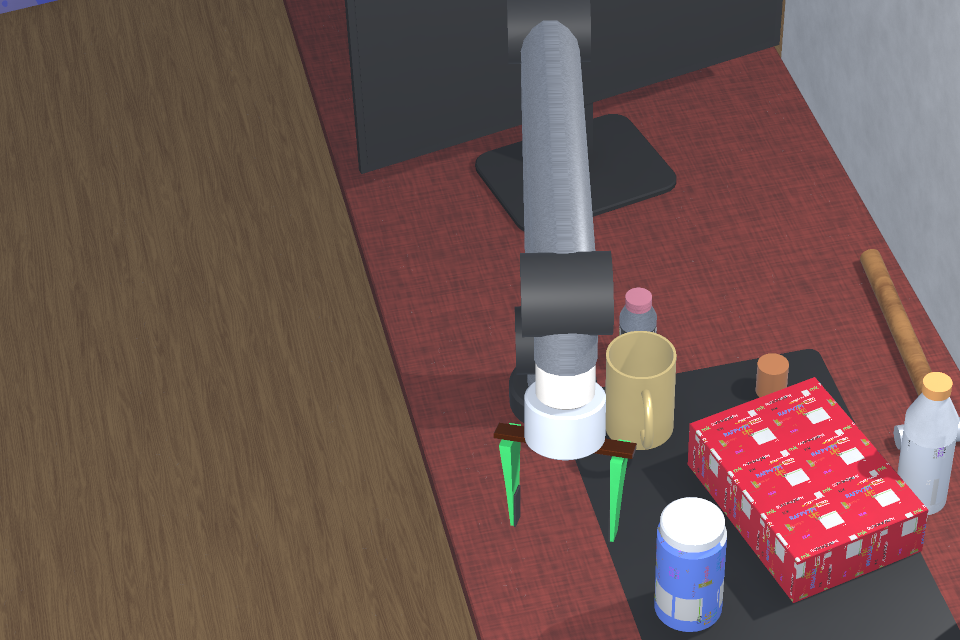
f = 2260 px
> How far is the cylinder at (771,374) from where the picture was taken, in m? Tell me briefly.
I'd say 2.54 m.
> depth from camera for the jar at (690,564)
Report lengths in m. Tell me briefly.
2.24 m.
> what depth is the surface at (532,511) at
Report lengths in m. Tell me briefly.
2.45 m.
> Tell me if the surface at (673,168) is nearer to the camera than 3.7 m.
Yes.
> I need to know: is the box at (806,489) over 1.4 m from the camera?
Yes.
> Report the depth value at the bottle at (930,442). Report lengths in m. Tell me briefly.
I'd estimate 2.35 m.
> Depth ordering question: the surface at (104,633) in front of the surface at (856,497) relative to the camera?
No.
